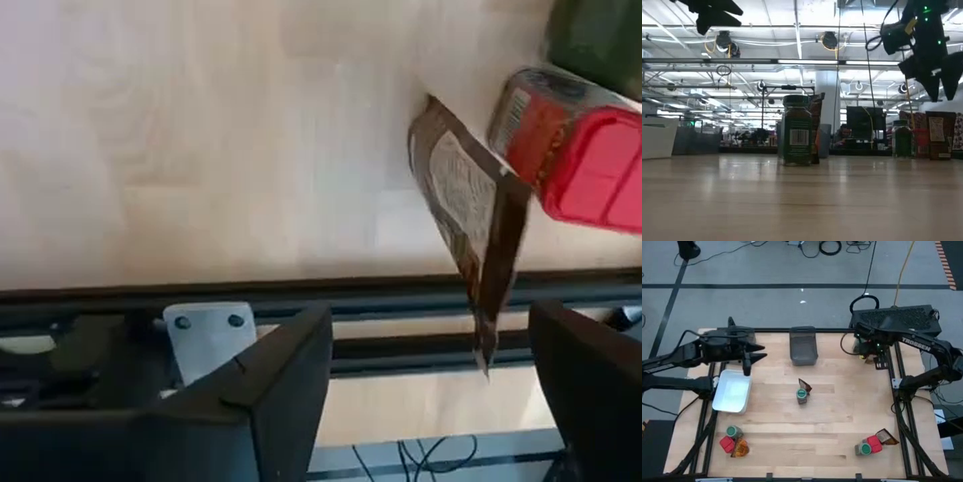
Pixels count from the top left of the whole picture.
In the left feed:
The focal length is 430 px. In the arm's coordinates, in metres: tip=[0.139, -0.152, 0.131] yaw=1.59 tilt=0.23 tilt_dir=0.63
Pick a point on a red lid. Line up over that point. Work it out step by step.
Red lid: at (635, 168)
Going straight down, the gripper lands at: (366, 136)
Gap right in the image ≈ 0.092 m
Gap up in the image ≈ 0.012 m (as if seen from straight overhead; perspective puts the point's pixel below the landing spot)
Image right, in the arm's axes = (cos(yaw), sin(yaw)) = (cos(1.59), sin(1.59)) = (-0.019, 1.000)
Image up, in the arm's axes = (-sin(yaw), cos(yaw)) = (-1.000, -0.019)
Move = gap right × image right + gap up × image up = 0.092 × (-0.019, 1.000) + 0.012 × (-1.000, -0.019) = (-0.014, 0.092) m
Target = tip + move = (0.139, -0.152) + (-0.014, 0.092) = (0.125, -0.060) m
Length of the move = √((-0.014)² + 0.092²) = 0.093 m
Lined up before the move (within 0.02 m)? 0.093 ≥ 0.02, so no
